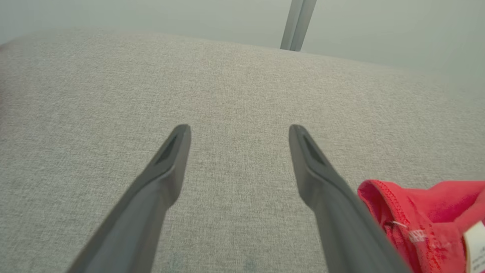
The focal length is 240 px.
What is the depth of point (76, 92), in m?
0.26
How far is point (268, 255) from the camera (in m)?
0.16
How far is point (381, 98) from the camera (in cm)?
32.3
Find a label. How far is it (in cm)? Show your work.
Location: (480, 249)
Edges: (478, 221), (481, 272)
Span in pixels = √((481 − 478)² + (272 − 221)²) = 51 px
Actual span ≈ 3.0 cm
Depth = focal length × actual span ÷ span in pixels = 240 × 3.0 ÷ 51 = 14.1 cm
